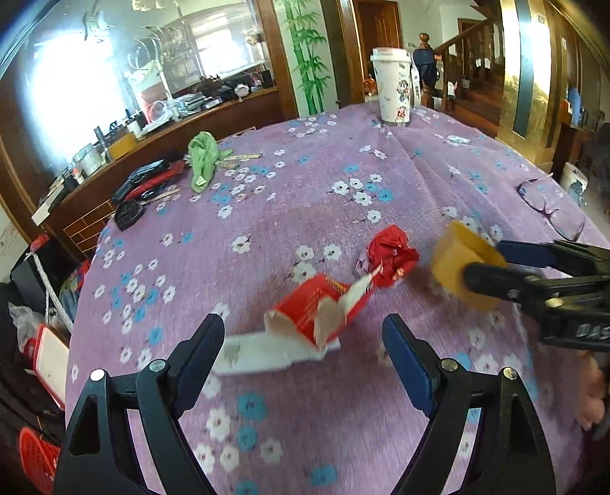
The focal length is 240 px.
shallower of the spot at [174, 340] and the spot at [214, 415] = spot at [214, 415]
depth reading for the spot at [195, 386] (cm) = 7.3
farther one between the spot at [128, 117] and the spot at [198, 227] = spot at [128, 117]
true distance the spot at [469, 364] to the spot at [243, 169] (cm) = 43.8
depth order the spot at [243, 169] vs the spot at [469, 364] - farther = spot at [243, 169]
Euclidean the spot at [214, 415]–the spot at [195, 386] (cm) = 11.2
